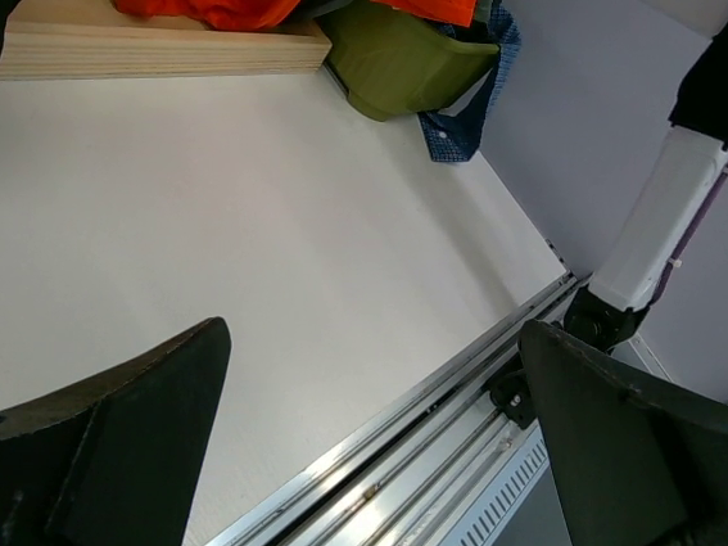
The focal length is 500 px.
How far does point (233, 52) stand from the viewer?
0.586m

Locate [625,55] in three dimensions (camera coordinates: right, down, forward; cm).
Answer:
(39.5, -32.8, 72.7)

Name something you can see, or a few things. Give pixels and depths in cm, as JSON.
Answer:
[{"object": "container", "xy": [408, 59], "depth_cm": 64.5}]

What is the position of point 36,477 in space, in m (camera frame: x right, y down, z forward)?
(-0.043, 0.027, 0.067)

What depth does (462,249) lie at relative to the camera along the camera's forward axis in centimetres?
69.8

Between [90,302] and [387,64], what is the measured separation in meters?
0.466

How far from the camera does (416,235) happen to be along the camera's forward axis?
65.8cm

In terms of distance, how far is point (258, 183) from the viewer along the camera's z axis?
0.556 m

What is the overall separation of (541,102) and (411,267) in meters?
0.430

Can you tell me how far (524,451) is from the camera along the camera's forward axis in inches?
22.35

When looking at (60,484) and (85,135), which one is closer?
(60,484)

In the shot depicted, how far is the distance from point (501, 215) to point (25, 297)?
2.110 ft

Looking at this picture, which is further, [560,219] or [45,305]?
[560,219]

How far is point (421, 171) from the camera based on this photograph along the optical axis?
73.8cm

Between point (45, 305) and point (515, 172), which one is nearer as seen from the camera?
point (45, 305)

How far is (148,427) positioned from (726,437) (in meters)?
0.096

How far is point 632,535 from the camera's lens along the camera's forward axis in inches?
3.36

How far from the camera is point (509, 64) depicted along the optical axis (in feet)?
2.415
